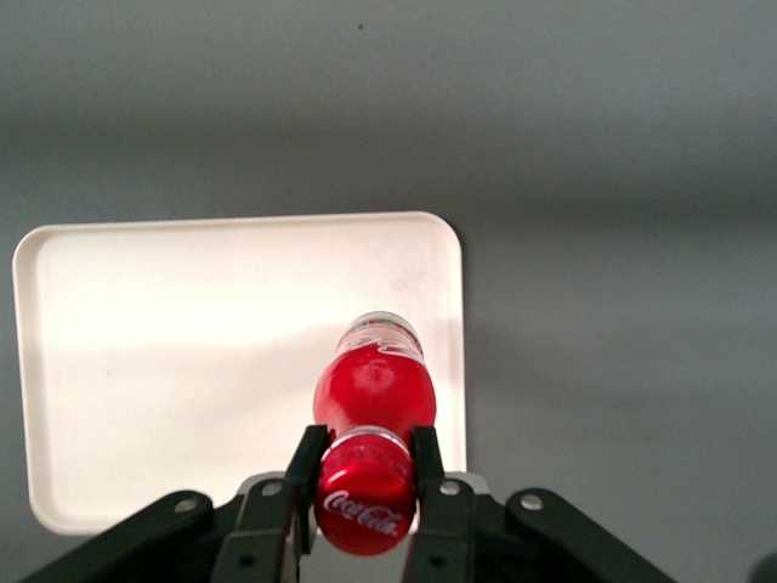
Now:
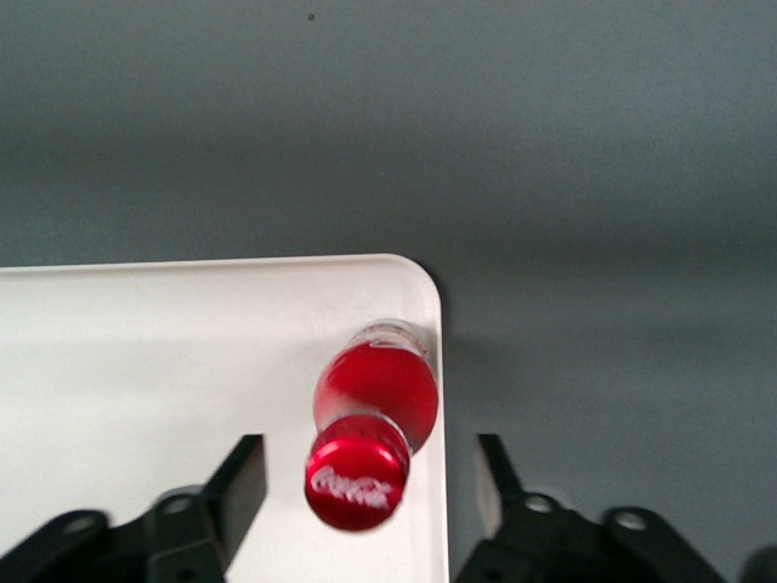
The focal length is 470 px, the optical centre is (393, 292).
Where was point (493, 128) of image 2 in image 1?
[503, 114]
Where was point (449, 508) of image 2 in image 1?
[466, 411]
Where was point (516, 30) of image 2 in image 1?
[522, 36]
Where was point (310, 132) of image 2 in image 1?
[359, 118]
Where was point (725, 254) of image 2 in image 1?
[686, 214]
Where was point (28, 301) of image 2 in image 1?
[144, 249]
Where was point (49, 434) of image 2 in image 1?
[160, 350]
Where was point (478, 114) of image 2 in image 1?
[491, 103]
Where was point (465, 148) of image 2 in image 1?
[481, 130]
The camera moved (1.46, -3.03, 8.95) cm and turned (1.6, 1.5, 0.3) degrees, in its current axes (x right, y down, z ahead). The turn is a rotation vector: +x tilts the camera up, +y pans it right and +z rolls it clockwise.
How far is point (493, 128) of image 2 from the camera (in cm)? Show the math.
Same point in image 1: (503, 114)
Lens distortion: small
Without the rotation = (503, 114) rotated by (-1.6, -1.5, -0.3) degrees = (488, 129)
Shift in x = 488 − 493 = -5 px, too small to triangulate
Estimated depth ≈ 30.5 cm
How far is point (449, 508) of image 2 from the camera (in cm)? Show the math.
Same point in image 1: (466, 411)
Lens distortion: small
Without the rotation = (466, 411) rotated by (-1.6, -1.5, -0.3) degrees = (455, 424)
Shift in y = 424 − 508 = -84 px
Pixels from centre = 424 − 292 = 132 px
Depth = (focal length × move down − pixels from centre × move ahead) ÷ shift = (470 × (-3.03) − 132 × 8.95) ÷ (-84) = (-1424.1 − 1181.4) ÷ (-84) = -2605.5 ÷ (-84) = 31.0 cm
